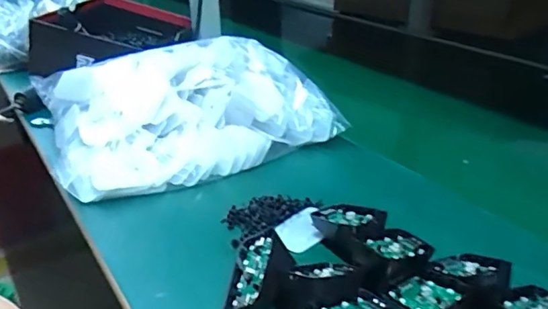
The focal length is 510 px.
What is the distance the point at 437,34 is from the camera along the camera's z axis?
3.736 feet

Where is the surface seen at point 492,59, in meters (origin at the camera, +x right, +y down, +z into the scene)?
(0.436, -0.190, 1.020)

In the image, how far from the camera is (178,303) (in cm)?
41.1

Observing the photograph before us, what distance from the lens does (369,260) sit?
406 mm

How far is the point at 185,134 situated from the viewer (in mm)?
616

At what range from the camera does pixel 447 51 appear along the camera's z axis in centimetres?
110.2

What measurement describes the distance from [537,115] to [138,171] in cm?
82.5

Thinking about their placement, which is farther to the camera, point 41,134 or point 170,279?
point 41,134

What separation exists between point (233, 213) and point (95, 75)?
308mm

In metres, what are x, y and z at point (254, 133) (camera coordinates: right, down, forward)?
(-0.025, -0.026, 0.636)

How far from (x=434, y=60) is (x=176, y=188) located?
765 mm

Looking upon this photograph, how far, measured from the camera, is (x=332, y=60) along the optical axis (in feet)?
3.62

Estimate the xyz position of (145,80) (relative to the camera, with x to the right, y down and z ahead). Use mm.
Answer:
(-170, -98, 674)

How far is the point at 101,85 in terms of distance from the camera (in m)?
0.67

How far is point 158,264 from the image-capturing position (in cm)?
46.6

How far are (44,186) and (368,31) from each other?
41.29 inches

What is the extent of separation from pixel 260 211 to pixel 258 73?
218 millimetres

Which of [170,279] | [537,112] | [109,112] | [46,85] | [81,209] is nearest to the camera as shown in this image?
[170,279]

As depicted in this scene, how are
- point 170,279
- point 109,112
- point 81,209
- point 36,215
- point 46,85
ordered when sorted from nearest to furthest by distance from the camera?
point 170,279, point 81,209, point 109,112, point 46,85, point 36,215

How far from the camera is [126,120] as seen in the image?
0.60 m

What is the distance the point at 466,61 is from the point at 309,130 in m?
0.58

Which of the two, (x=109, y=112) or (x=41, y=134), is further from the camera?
(x=41, y=134)

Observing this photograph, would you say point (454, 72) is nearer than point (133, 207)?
No
